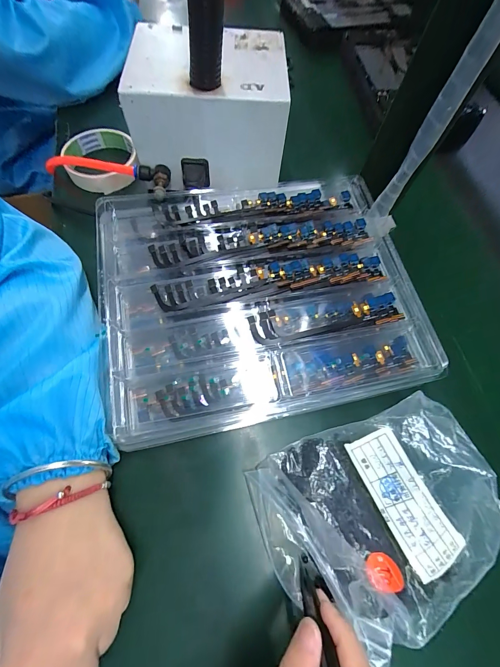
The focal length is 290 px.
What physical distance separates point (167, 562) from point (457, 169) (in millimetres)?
631

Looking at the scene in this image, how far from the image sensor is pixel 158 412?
24.1 centimetres

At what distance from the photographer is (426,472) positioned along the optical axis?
191 mm

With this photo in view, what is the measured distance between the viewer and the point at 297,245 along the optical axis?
0.27m

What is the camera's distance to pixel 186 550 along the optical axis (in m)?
0.22

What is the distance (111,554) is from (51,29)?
555 millimetres

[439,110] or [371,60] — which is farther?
[371,60]

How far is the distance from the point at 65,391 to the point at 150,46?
0.33 metres

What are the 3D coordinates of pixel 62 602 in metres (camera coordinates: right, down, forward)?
(-0.106, 0.151, 0.164)

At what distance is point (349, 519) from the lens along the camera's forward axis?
21.5 centimetres

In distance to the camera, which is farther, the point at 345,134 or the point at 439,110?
the point at 345,134

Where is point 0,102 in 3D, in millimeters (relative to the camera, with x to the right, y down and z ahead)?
(-389, -359, 452)

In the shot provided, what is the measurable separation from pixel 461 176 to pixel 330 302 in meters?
0.41

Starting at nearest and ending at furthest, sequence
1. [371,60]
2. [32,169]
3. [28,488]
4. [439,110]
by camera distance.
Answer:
[28,488] → [439,110] → [371,60] → [32,169]

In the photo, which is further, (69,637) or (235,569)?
(235,569)

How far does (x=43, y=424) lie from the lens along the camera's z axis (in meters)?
0.18

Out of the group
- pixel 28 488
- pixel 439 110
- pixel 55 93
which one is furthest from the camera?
pixel 55 93

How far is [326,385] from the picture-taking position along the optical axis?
0.796 feet

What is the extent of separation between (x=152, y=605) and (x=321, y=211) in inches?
13.80

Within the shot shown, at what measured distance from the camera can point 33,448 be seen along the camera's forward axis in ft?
0.60

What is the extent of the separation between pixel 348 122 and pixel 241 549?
69.1cm

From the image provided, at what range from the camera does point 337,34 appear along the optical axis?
1.394ft

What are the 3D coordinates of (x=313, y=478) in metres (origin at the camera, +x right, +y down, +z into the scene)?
(0.048, 0.110, 0.222)
